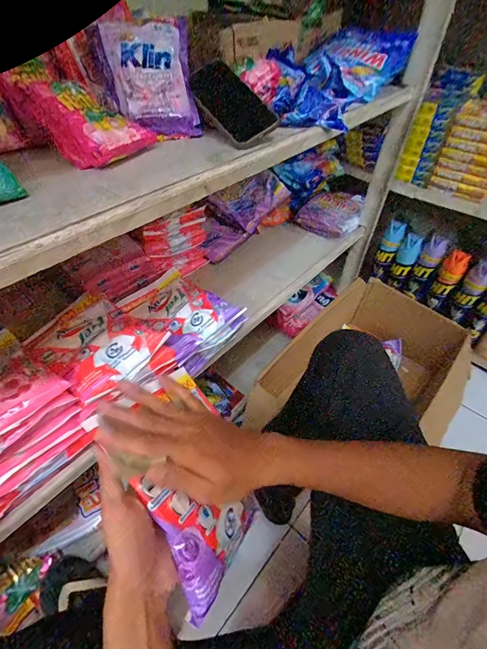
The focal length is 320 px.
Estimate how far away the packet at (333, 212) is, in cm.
95.6
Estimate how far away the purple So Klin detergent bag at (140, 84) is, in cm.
44.2
